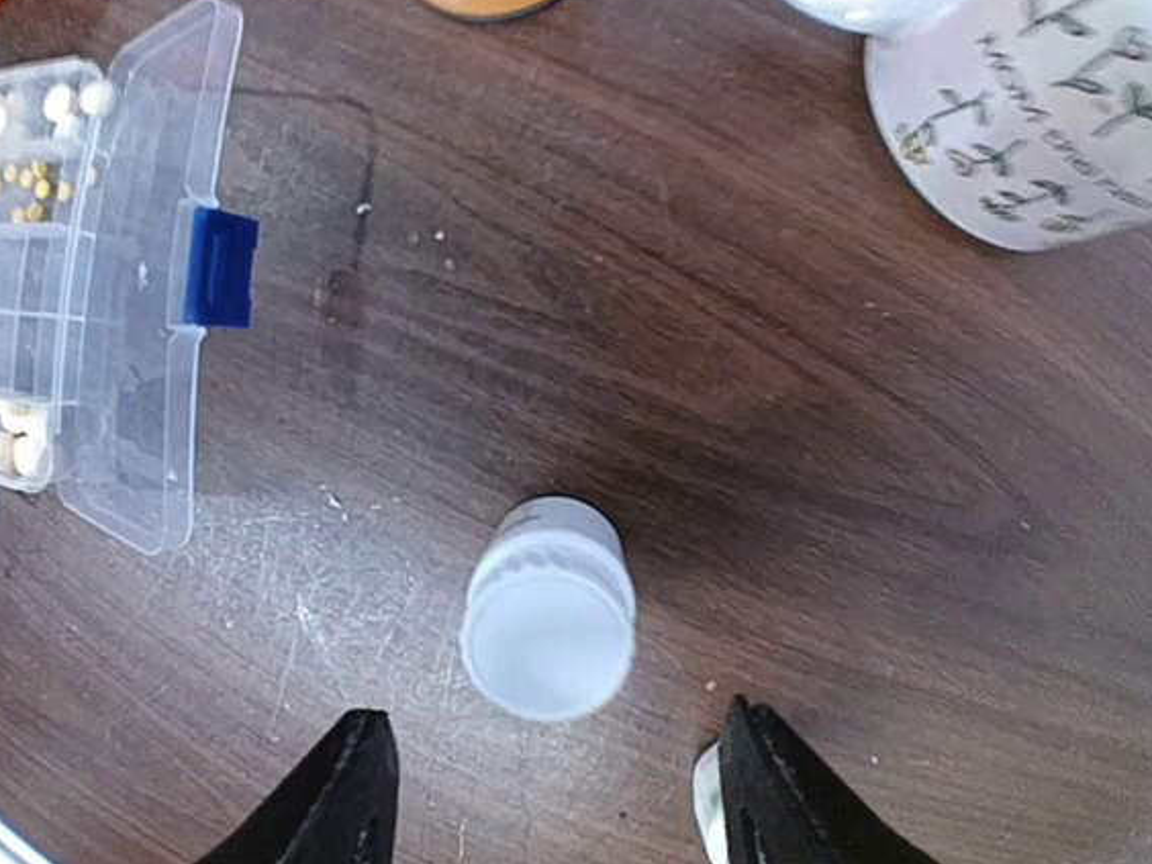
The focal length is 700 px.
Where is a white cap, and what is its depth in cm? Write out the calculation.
Location: (548, 638)
Endpoints: (468, 608), (634, 608)
Span in the image = 634 − 468 = 166 px
Actual span ≈ 2.8 cm
Depth = focal length × actual span / span in the image = 700 × 2.8 / 166 = 11.8 cm
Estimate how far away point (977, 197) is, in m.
0.14
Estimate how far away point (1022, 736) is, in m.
0.16
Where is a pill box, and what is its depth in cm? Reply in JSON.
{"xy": [58, 336], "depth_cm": 16.1}
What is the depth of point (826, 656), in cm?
16.4
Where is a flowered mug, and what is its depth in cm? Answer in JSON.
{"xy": [1030, 52], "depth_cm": 9.3}
